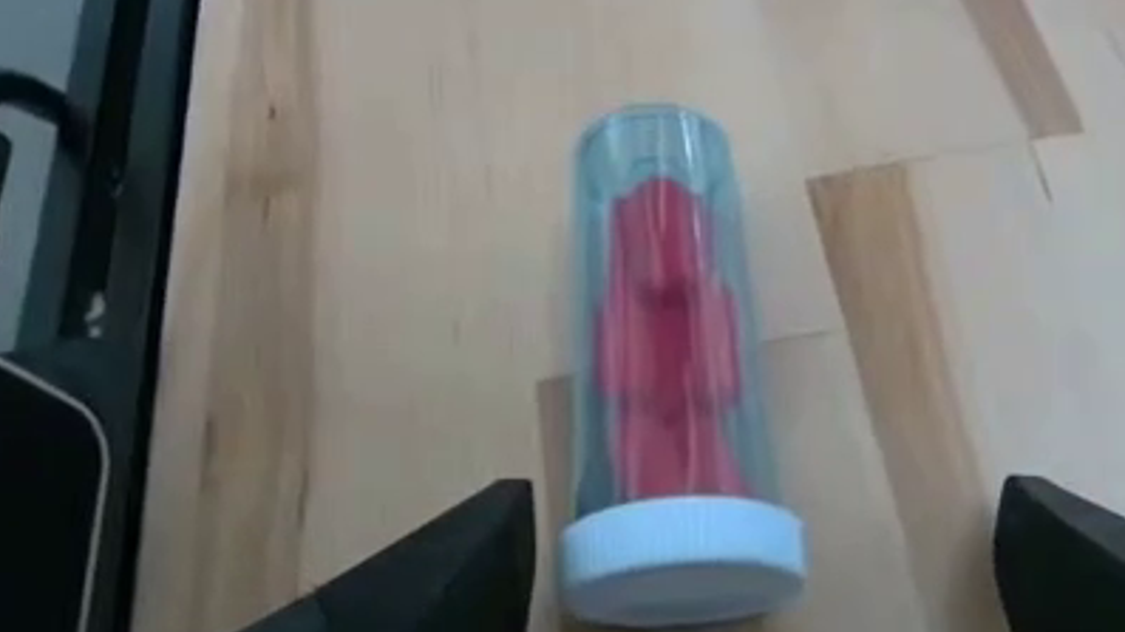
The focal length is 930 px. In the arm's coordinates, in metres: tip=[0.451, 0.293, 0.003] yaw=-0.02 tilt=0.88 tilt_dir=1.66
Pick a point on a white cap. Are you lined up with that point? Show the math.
White cap: at (687, 559)
Going straight down, the gripper lands at: (771, 517)
Offset right in the image ≈ -0.008 m
Offset up in the image ≈ -0.010 m
Image right, in the arm's axes = (cos(yaw), sin(yaw)) = (cos(-0.02), sin(-0.02)) = (1.000, -0.020)
Image up, in the arm's axes = (-sin(yaw), cos(yaw)) = (0.020, 1.000)
Move = offset right × image right + offset up × image up = -0.008 × (1.000, -0.020) + (-0.010) × (0.020, 1.000) = (-0.008, -0.010) m
Target = tip + move = (0.451, 0.293) + (-0.008, -0.010) = (0.443, 0.283) m
Distance to move = √((-0.008)² + (-0.010)²) = 0.013 m
Lined up (within 0.02 m)? 0.013 < 0.02, so yes
